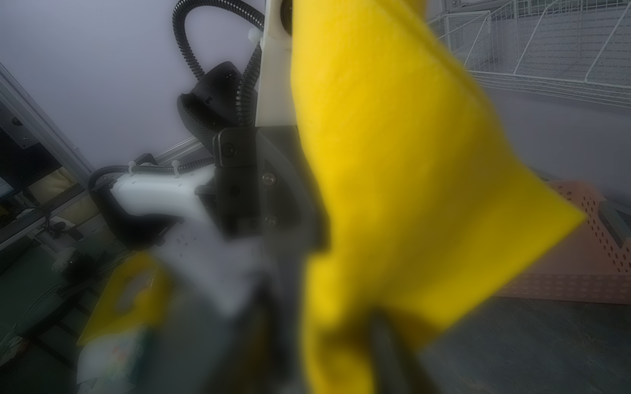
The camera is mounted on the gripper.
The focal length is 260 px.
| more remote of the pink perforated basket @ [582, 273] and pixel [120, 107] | pixel [120, 107] |
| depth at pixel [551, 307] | 45 centimeters |
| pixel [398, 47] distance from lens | 5 centimeters |
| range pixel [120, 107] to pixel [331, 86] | 74 centimeters |
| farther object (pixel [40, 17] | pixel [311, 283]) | pixel [40, 17] |
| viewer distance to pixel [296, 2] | 7 centimeters |
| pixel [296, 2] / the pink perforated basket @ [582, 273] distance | 55 centimeters |
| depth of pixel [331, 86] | 6 centimeters |
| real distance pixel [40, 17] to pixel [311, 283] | 77 centimeters |
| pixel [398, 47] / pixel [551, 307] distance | 59 centimeters |
